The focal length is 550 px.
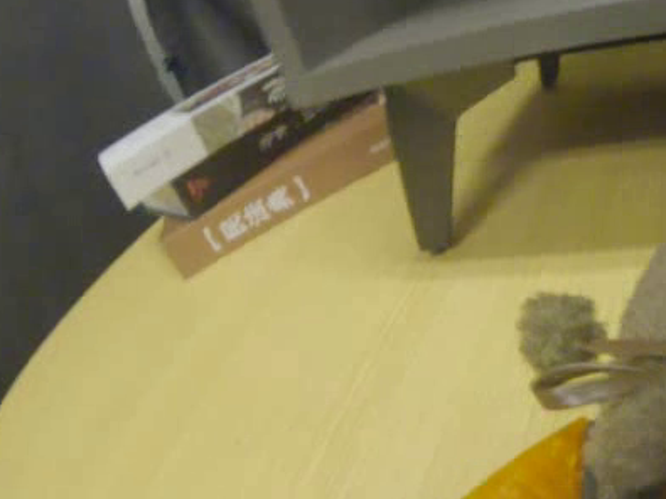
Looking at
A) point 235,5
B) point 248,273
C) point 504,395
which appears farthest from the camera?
point 235,5

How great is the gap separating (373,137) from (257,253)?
0.483 feet

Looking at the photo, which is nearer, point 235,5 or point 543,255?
point 543,255

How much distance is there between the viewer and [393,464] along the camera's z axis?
21.1 centimetres

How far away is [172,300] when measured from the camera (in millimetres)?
460

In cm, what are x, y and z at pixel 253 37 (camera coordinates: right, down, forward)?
(-16.7, -38.6, 87.8)

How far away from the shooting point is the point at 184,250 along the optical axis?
458 mm

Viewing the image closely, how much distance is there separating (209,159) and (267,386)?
226mm

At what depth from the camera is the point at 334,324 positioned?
1.032 feet

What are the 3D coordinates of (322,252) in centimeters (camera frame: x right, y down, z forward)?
(-0.8, 0.2, 39.8)

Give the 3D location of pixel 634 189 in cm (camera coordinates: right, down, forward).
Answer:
(17.2, -4.0, 28.2)

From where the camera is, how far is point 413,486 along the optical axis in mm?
196

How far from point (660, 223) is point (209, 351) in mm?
292

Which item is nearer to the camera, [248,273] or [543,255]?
[543,255]

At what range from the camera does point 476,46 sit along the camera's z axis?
18.5cm

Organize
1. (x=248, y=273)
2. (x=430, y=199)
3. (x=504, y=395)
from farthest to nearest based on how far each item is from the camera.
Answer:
(x=248, y=273) → (x=430, y=199) → (x=504, y=395)

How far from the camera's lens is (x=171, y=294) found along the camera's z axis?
0.473 meters

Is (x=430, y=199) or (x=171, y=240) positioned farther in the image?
(x=171, y=240)

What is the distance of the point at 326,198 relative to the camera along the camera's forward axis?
0.478 m

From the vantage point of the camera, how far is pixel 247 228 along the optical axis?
1.526 ft

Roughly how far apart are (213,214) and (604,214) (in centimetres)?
30.6

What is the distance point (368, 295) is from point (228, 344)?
0.346 feet

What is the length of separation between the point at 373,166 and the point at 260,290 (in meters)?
0.167
